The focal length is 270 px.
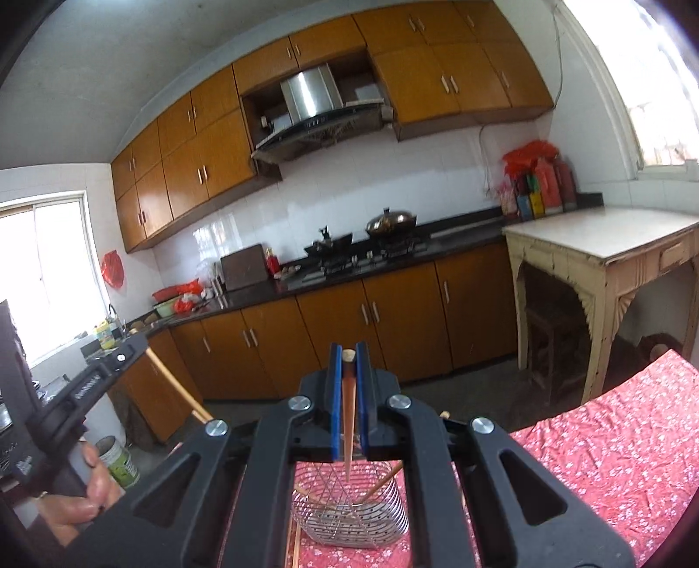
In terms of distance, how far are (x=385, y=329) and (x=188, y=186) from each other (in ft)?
5.223

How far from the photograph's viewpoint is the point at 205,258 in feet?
6.730

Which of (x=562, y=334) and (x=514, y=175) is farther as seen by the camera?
(x=514, y=175)

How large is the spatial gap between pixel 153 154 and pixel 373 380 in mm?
2351

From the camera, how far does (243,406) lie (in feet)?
5.380

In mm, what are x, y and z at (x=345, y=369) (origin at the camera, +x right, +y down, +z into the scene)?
(-1, 37, 114)

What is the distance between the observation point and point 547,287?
1079mm

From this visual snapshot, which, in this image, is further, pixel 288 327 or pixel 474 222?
pixel 474 222

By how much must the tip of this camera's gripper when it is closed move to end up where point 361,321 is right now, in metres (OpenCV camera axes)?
(0.065, 0.148, 1.237)

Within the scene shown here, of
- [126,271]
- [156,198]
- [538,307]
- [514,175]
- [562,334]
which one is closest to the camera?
[562,334]

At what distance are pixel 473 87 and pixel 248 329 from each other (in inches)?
76.46

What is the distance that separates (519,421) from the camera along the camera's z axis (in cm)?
88.4

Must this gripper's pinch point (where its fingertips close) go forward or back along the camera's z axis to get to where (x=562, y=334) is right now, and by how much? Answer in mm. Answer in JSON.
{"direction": "forward", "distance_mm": 658}

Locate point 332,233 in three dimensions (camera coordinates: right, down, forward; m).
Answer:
(-0.109, -0.351, 1.822)

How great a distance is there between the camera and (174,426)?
4.556ft

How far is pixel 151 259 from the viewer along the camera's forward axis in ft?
6.944

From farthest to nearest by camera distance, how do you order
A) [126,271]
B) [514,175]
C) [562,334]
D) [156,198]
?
[126,271], [156,198], [514,175], [562,334]

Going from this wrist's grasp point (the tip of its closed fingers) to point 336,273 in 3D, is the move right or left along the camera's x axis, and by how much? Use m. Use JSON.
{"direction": "left", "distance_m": 0.064}

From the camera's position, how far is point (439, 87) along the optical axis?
1.137 meters

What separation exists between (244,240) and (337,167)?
89.5cm

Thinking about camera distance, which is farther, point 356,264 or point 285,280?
point 285,280

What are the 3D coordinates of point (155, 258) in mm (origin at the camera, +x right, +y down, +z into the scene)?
(-1918, -270, 2164)

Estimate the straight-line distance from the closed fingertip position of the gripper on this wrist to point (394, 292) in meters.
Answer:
1.192

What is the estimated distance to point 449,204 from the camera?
1.646m

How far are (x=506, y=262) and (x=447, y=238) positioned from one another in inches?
15.49

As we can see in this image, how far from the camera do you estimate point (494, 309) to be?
124.0 cm

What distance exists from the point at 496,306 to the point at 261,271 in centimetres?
156.8
